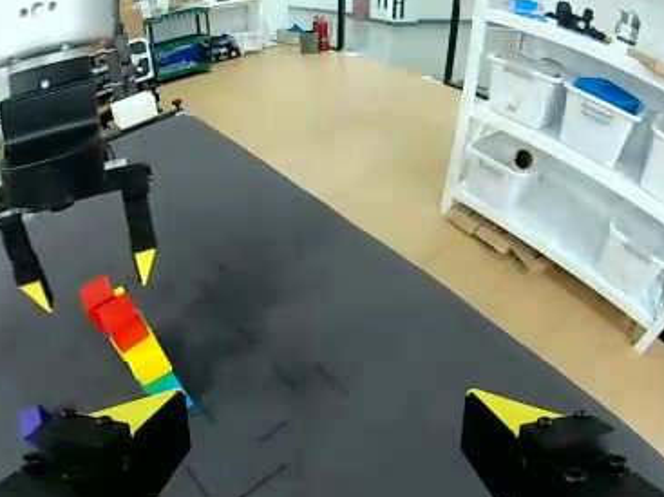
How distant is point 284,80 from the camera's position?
3.07 m

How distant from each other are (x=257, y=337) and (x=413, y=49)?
3.54 m

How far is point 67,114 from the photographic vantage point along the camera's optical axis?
7.37 inches

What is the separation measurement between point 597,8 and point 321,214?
156.5 centimetres

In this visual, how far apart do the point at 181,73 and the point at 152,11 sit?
0.75 meters

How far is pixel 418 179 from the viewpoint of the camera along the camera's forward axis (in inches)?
76.33

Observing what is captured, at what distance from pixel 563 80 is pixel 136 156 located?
4.310 ft

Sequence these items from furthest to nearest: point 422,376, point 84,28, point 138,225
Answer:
point 422,376 → point 138,225 → point 84,28

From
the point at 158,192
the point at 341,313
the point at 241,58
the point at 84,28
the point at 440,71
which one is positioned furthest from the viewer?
the point at 241,58

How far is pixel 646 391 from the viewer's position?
3.211 feet

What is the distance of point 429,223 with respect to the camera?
1677 mm

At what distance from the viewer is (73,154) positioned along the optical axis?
19.0 centimetres

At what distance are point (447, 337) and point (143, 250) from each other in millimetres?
313

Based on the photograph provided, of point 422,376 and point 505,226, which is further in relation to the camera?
point 505,226

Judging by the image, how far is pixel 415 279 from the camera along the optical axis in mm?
457

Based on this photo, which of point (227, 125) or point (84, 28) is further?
point (227, 125)

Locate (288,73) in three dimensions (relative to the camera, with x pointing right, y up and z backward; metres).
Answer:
(-0.397, 1.594, -3.205)

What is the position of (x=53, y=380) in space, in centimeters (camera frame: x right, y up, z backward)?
(-32.0, -14.7, -33.3)

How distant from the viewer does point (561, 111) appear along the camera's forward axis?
1.19 meters

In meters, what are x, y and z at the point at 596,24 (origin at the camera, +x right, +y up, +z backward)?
(1.096, 0.959, -1.112)

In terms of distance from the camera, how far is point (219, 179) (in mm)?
624

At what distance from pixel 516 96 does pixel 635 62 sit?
489 mm

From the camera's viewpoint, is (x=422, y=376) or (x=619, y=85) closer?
(x=422, y=376)
